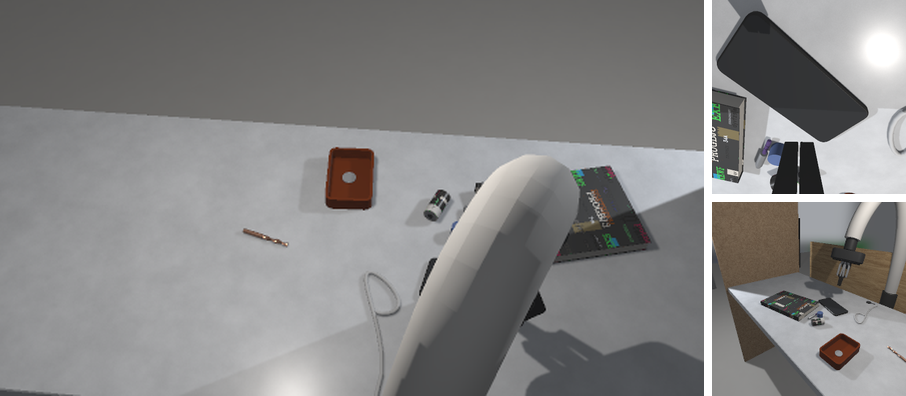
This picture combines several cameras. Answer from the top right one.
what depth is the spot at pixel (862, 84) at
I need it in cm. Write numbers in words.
Nineteen centimetres.

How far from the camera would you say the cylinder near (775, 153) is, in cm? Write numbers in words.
Twenty-four centimetres.

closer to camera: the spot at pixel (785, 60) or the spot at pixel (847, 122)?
The spot at pixel (785, 60).

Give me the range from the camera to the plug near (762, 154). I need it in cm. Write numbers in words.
Twenty-six centimetres.

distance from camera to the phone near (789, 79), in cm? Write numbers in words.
Nineteen centimetres.

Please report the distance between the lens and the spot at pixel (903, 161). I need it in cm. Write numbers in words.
Twenty-six centimetres.

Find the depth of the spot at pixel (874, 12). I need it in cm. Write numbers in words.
Fifteen centimetres.

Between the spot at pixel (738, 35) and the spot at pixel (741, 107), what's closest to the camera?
The spot at pixel (738, 35).

